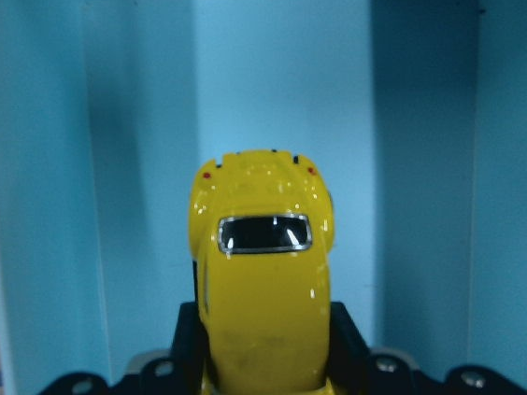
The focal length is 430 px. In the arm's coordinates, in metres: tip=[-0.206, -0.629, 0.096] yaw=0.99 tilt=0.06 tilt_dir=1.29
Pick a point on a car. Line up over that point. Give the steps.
Car: at (262, 210)
Spot straight below the gripper: (262, 330)
Offset right in the picture ~ -0.004 m
Offset up in the picture ~ 0.049 m
Picture right, in the arm's axes = (cos(yaw), sin(yaw)) = (cos(0.99), sin(0.99)) = (0.549, 0.836)
Picture up, in the arm's axes = (-sin(yaw), cos(yaw)) = (-0.836, 0.549)
Move = offset right * picture right + offset up * picture up = -0.004 * (0.549, 0.836) + 0.049 * (-0.836, 0.549) = (-0.043, 0.024) m
Target = tip + move = (-0.206, -0.629) + (-0.043, 0.024) = (-0.249, -0.605) m
Distance to move = sqrt((-0.043)**2 + 0.024**2) = 0.049 m
Lined up to begin with (within 0.02 m)? 0.049 >= 0.02, so no
